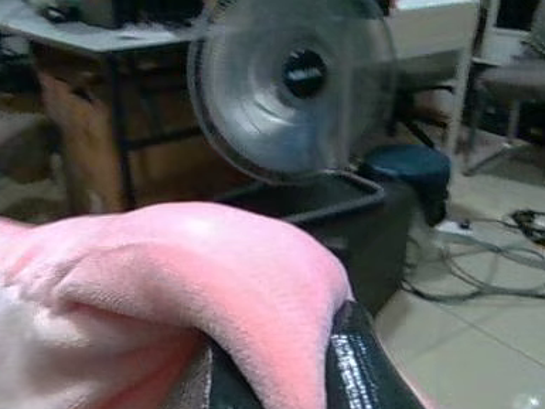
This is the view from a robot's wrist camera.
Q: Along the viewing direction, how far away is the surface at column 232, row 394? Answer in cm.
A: 6.3 cm
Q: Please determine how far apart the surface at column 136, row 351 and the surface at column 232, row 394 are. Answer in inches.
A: 1.3 in
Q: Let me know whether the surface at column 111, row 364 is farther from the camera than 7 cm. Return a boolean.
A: true
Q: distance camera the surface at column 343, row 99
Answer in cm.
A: 121.2 cm
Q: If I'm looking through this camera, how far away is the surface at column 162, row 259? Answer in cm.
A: 7.7 cm
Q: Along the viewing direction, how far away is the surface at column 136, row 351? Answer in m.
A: 0.090 m
